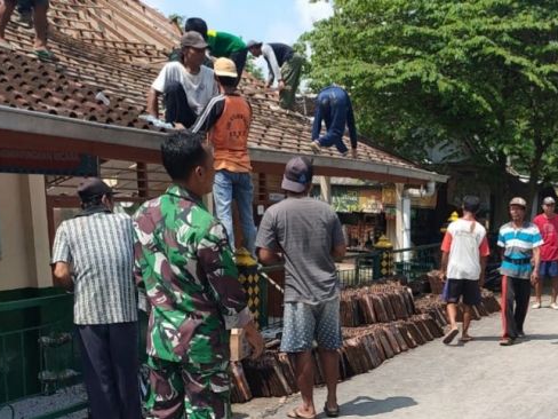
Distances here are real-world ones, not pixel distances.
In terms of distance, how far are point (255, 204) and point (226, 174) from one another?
16.4 ft

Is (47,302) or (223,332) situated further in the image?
(47,302)

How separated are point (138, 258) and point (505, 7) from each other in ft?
40.5

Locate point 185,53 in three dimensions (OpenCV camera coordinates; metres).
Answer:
(-0.84, -1.40, 5.62)

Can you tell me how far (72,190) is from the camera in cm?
806

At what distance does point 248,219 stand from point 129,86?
2.74 meters

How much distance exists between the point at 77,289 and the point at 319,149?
5.61 metres

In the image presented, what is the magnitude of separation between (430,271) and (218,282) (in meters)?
8.77

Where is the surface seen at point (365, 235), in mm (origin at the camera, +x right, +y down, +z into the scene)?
(2626, 783, 18988)

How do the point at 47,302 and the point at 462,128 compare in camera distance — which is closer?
the point at 47,302

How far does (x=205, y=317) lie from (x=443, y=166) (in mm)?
14567

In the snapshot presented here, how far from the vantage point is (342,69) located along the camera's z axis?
13439 millimetres

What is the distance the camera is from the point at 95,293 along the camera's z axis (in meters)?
3.63

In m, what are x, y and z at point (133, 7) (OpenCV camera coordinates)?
(-2.67, -3.69, 11.44)

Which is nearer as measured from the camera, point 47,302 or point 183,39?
point 47,302

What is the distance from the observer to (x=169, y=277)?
288 cm

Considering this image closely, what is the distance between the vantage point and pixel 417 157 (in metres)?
16.0

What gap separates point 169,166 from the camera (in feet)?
9.65

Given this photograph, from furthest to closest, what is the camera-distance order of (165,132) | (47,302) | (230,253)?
1. (165,132)
2. (47,302)
3. (230,253)

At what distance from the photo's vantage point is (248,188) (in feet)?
18.1

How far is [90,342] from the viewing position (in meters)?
3.66

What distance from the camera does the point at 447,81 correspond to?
12.1 meters

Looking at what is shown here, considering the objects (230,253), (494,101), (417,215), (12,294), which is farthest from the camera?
(417,215)
